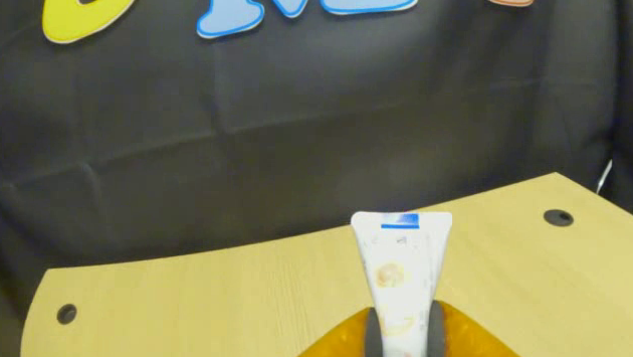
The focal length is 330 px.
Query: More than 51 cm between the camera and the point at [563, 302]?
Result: Nope.
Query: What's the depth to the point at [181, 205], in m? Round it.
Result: 0.59 m.
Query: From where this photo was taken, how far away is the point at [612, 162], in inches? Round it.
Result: 24 in.
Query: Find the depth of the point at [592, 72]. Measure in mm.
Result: 526 mm.
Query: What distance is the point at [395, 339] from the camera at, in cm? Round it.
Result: 11 cm.
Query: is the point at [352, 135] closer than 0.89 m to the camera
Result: Yep.
